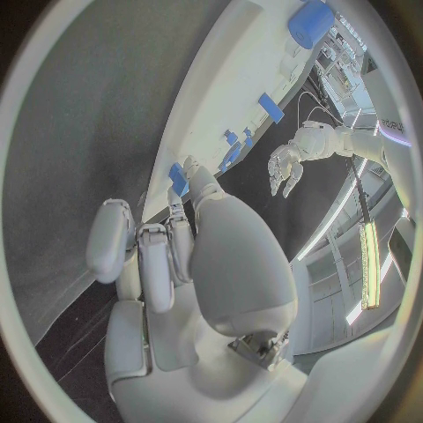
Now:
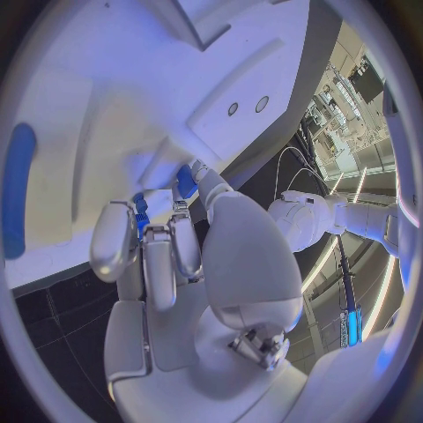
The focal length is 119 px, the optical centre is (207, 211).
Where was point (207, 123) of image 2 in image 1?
[275, 94]
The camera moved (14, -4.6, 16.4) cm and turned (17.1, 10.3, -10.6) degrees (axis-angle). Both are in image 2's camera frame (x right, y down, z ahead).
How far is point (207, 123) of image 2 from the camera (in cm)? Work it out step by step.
Match in image 1: (275, 94)
Lens distortion: too large to triangulate
Estimated depth ≈ 9.9 cm
